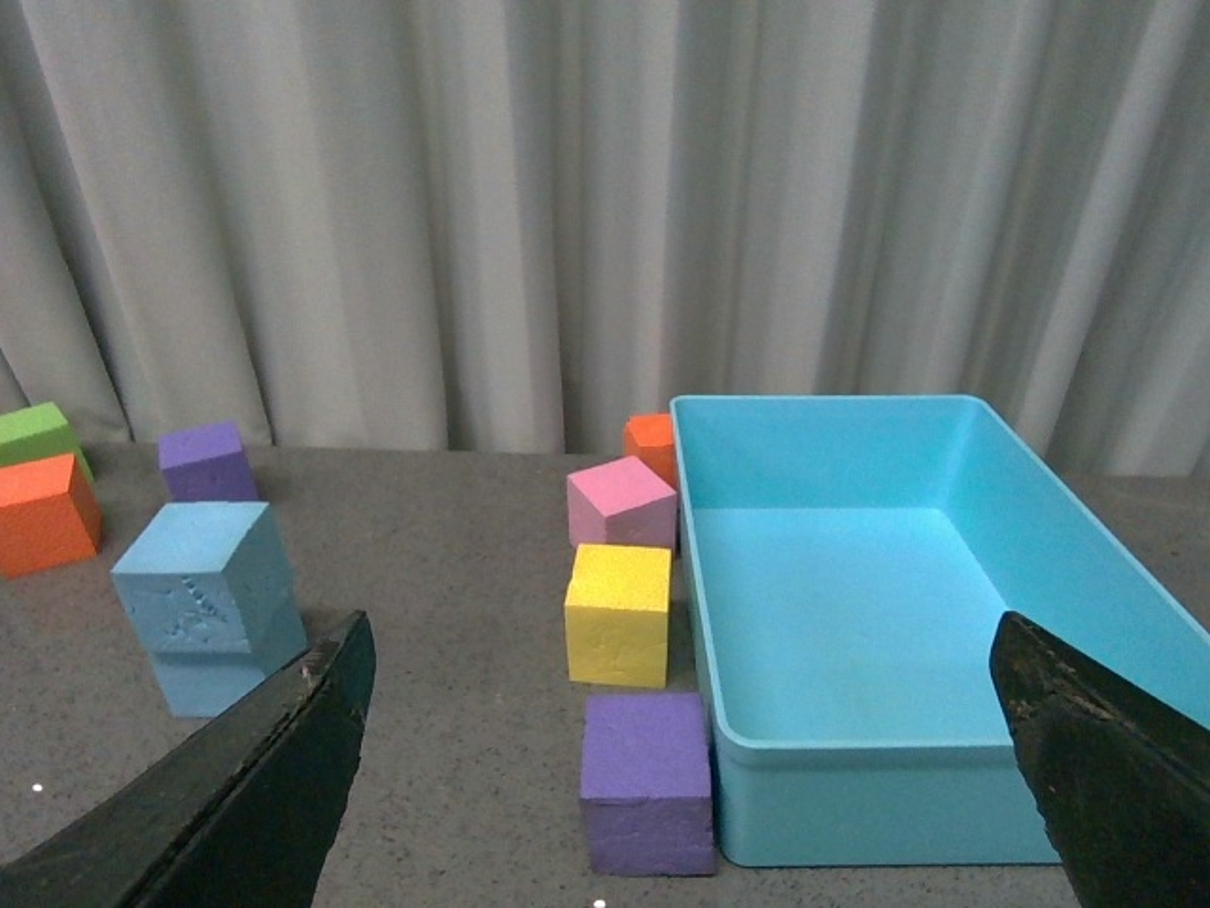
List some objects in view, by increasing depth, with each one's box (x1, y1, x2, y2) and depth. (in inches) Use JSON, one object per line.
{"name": "purple block", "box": [580, 692, 717, 876], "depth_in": 13.0}
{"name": "light blue block", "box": [112, 503, 306, 715], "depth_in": 15.3}
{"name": "yellow block", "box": [565, 543, 671, 689], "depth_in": 17.1}
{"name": "pink block", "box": [567, 456, 677, 549], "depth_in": 20.5}
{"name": "orange block", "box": [0, 452, 102, 579], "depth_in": 21.6}
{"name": "light blue plastic bin", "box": [671, 397, 1210, 866], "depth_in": 22.1}
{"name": "purple block", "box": [159, 422, 259, 501], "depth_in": 22.9}
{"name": "orange block", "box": [624, 412, 679, 490], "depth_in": 23.9}
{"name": "green block", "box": [0, 403, 93, 480], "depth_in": 24.3}
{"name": "gray curtain", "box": [0, 0, 1210, 475], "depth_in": 24.9}

